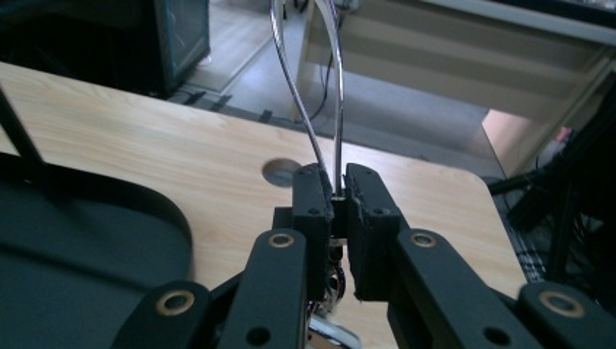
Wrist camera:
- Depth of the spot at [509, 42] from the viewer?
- ~1.195 m
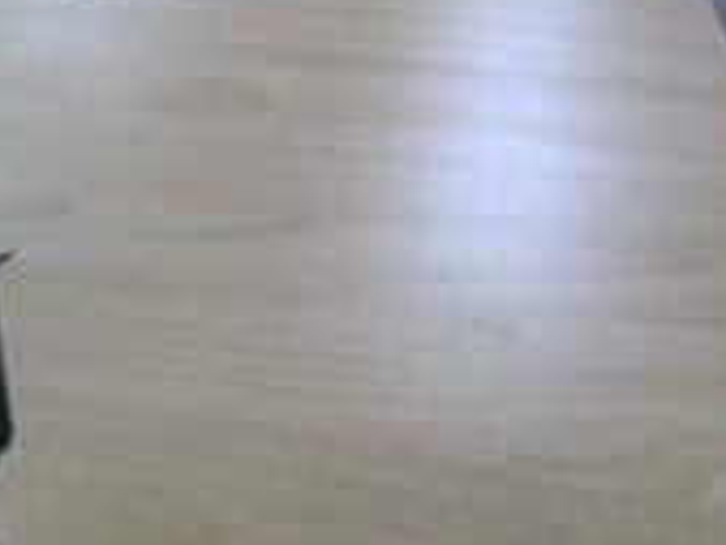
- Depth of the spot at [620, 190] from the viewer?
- ~0.278 m
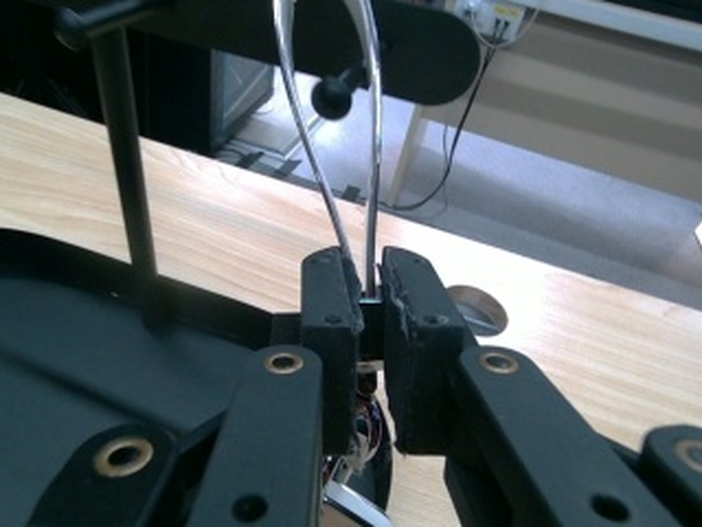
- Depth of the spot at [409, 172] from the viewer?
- ~1.634 m
